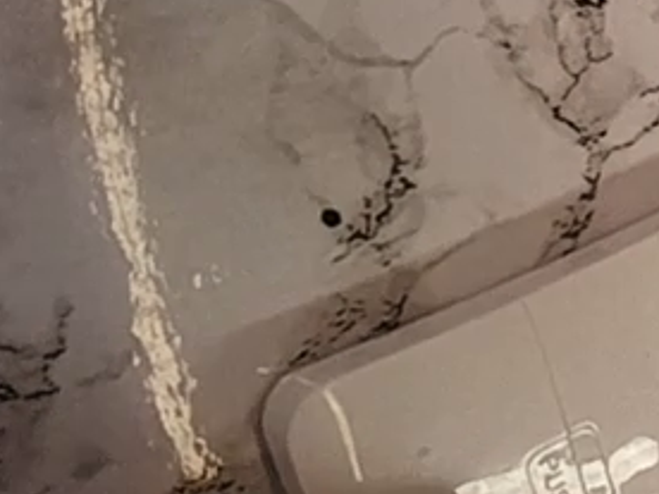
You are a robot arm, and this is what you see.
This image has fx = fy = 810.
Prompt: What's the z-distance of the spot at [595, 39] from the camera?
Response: Depth: 13.0 centimetres.

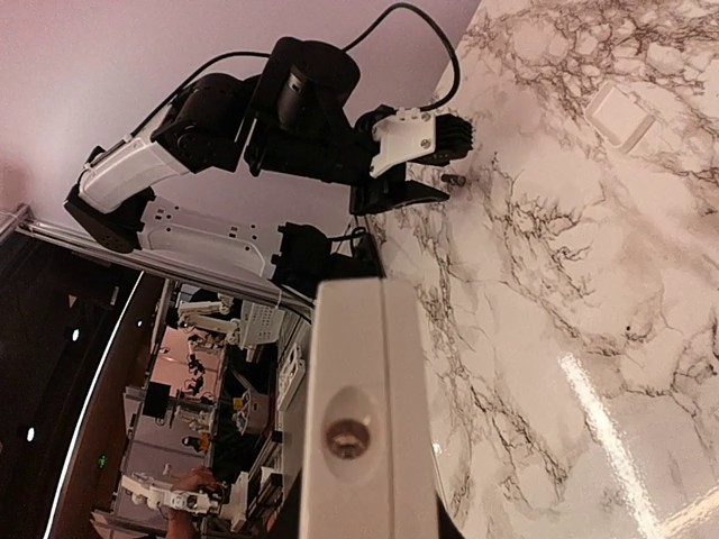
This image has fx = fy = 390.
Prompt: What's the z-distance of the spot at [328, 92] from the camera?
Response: Depth: 25.7 centimetres.

